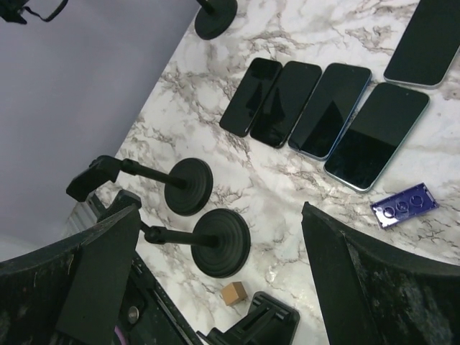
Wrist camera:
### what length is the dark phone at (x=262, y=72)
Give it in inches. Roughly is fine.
6 inches

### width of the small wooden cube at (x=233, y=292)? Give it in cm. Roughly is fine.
3 centimetres

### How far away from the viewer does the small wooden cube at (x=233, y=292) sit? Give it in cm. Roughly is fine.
41 centimetres

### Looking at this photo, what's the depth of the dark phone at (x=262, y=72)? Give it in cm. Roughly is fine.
51 centimetres

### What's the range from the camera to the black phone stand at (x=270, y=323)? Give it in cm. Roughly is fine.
35 centimetres

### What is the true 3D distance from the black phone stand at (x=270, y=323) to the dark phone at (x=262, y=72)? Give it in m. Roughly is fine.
0.40 metres

